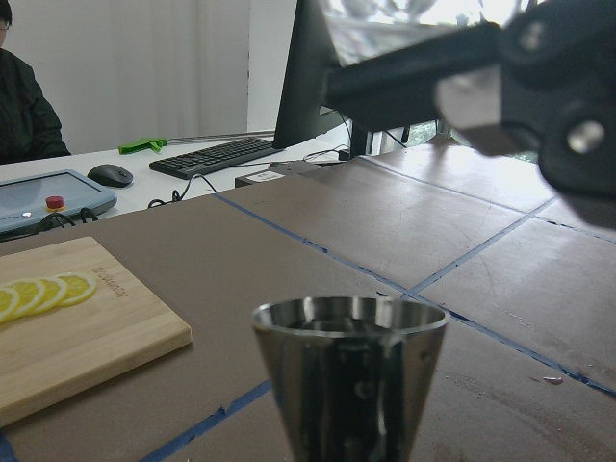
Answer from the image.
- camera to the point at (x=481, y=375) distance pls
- 0.404m.
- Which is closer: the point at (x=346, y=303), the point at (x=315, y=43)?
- The point at (x=346, y=303).
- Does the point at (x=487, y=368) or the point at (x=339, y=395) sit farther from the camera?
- The point at (x=487, y=368).
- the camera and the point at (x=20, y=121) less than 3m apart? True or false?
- True.
